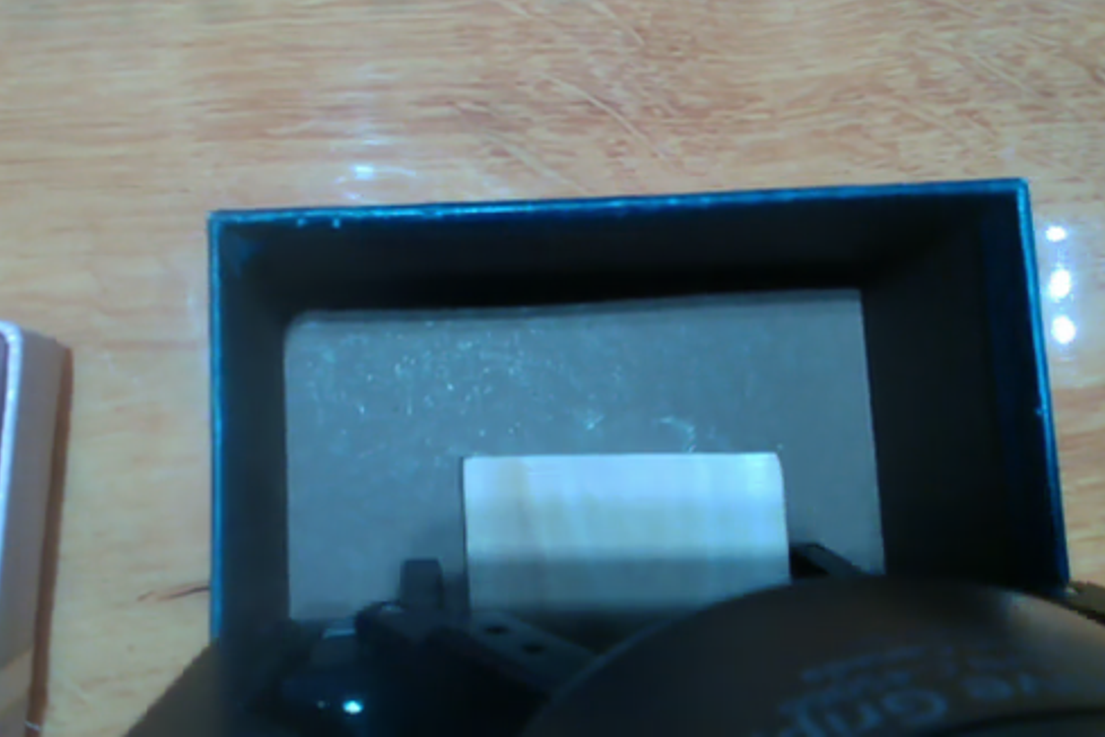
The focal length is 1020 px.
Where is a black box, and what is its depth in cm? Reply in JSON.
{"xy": [803, 322], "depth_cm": 25.1}
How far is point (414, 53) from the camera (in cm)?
26.4
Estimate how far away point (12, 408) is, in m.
0.218
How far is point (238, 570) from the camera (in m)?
0.190
